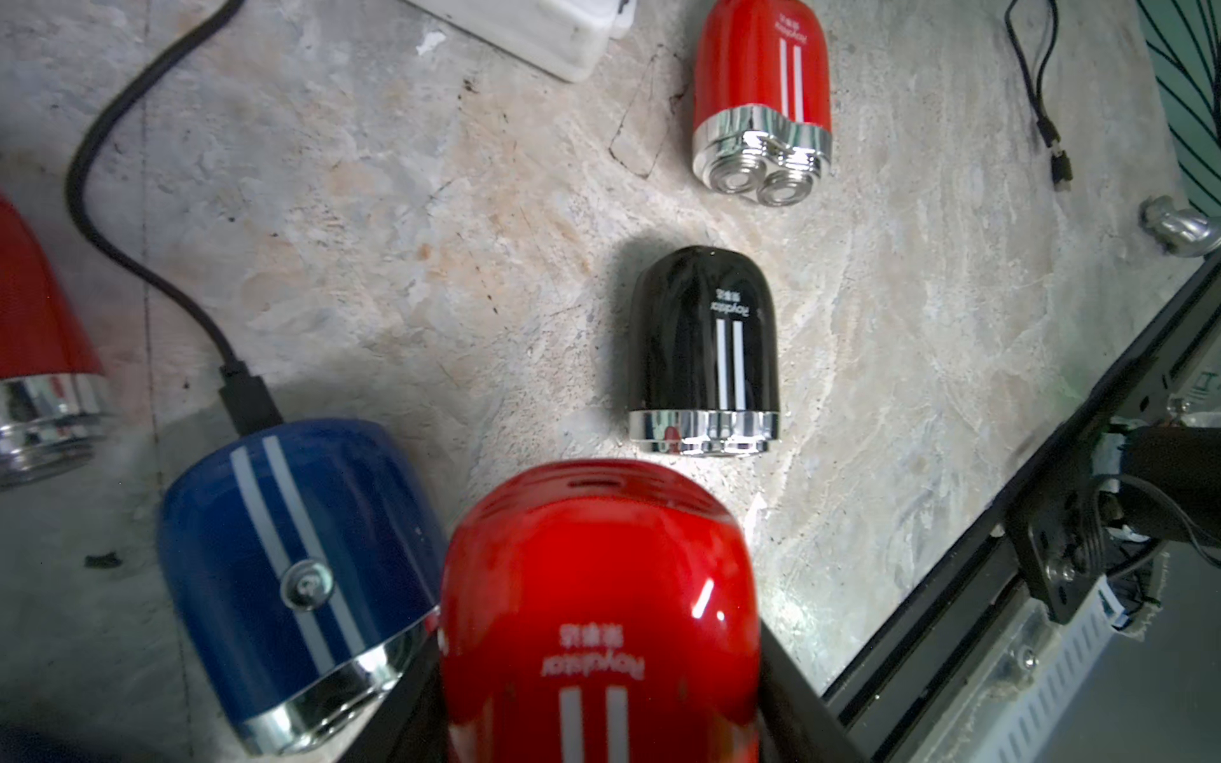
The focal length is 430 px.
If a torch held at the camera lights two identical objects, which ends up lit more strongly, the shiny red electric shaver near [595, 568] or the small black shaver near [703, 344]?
the shiny red electric shaver
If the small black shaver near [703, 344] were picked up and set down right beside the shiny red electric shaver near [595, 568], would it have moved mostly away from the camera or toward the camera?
toward the camera
